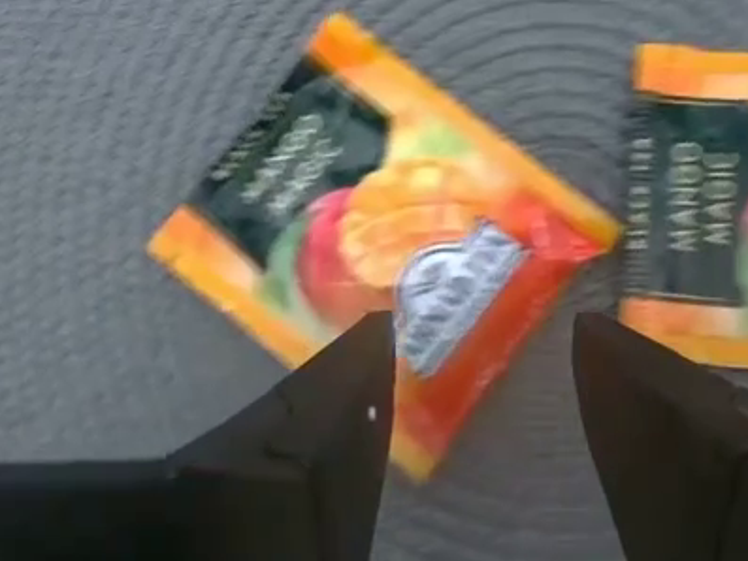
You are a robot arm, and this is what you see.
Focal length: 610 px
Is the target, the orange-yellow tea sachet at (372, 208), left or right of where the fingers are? Left, I think.
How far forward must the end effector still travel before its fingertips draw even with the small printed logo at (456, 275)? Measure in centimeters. Still 1.7 centimeters.
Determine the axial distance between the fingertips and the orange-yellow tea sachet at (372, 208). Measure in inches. 1.0 inches along the approach axis.
